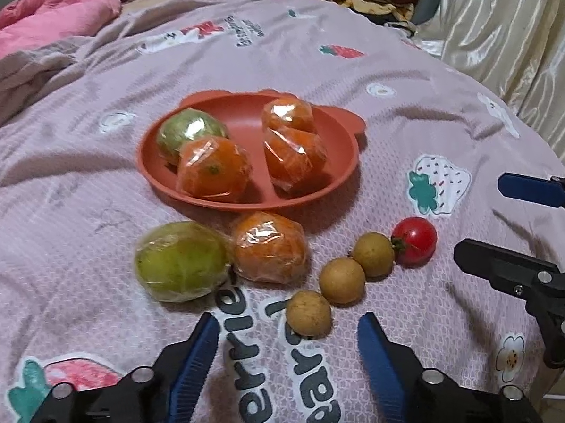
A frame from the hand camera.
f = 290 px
- the wrapped orange at (270, 252) physical width: 4.0 centimeters.
- foreground pick, the wrapped green fruit at (181, 261) vs the divided orange plate at (343, 175): The wrapped green fruit.
- closer: the wrapped orange at (270, 252) or the quilt at (452, 137): The wrapped orange.
- the cherry tomato at (415, 241) depth: 16.1 centimeters.
